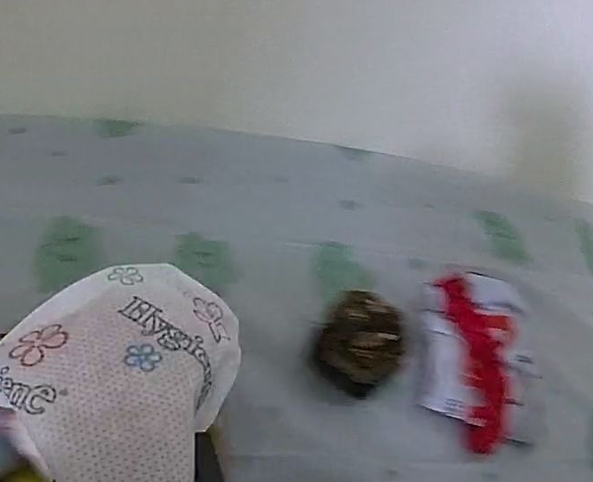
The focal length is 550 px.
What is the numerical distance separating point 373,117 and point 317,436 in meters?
0.299

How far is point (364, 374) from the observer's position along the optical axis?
0.296 meters

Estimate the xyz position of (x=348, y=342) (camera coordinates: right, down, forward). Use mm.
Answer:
(31, 56, 307)

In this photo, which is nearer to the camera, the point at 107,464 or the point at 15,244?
the point at 107,464

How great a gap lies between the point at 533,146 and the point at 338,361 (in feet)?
1.168

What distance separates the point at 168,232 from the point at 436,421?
0.216 meters

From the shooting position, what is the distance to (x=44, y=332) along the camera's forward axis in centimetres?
12.0

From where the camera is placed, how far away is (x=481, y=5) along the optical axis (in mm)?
420

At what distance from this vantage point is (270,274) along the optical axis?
0.364 m

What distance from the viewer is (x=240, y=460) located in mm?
262

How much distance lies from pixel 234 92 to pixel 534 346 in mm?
314

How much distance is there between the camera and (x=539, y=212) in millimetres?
522

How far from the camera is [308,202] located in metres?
0.431

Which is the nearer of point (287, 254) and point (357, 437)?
point (357, 437)

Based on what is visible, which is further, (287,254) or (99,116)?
(99,116)

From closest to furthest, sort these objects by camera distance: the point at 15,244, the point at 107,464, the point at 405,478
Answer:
the point at 107,464 < the point at 405,478 < the point at 15,244

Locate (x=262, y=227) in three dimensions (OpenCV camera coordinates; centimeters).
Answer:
(-2.4, -1.0, 39.7)

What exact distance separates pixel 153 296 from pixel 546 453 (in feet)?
0.979

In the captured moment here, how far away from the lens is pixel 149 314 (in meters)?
0.132

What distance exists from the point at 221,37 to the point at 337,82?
104 mm

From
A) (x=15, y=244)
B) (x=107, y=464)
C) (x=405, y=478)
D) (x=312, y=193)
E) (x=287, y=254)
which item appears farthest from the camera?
(x=312, y=193)

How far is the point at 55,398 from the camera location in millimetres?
105

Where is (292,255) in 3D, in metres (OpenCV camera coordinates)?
(-0.002, 0.010, 0.383)
